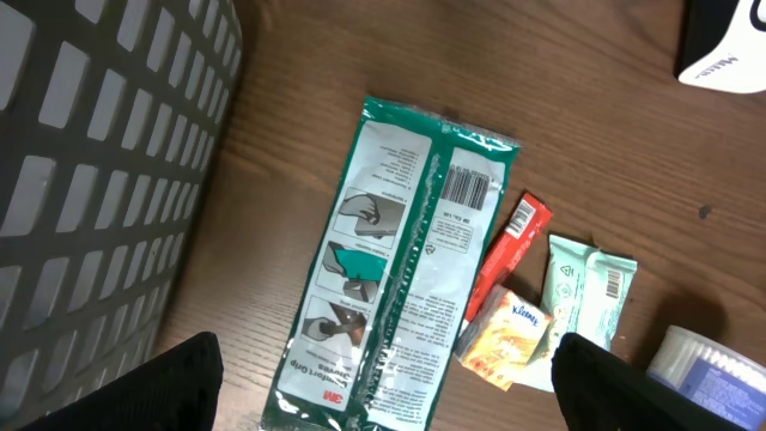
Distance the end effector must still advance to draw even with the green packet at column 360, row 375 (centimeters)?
15.8

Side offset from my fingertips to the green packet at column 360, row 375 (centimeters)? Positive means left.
+2.1

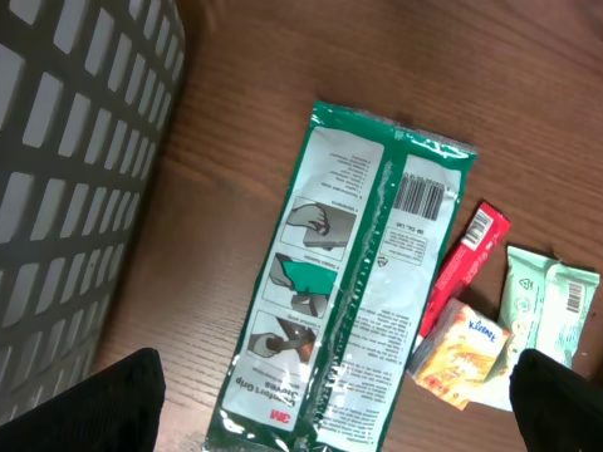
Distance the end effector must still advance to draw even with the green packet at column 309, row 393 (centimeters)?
15.8

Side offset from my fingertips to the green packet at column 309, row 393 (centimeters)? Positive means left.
+2.1

